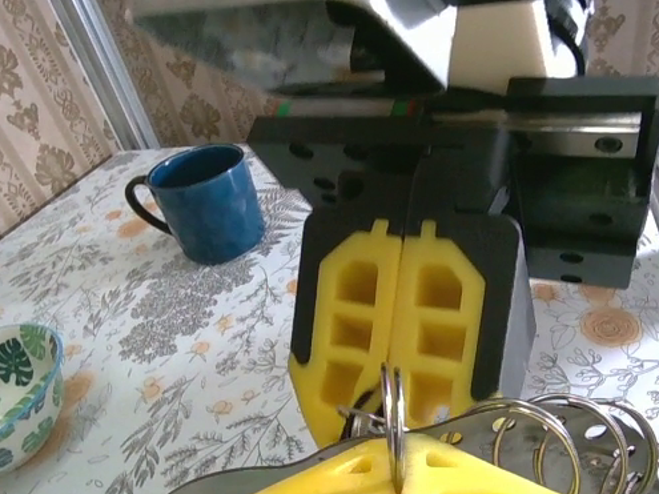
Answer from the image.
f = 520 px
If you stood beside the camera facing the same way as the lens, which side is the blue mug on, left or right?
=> Left
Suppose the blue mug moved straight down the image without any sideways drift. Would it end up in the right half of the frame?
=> No
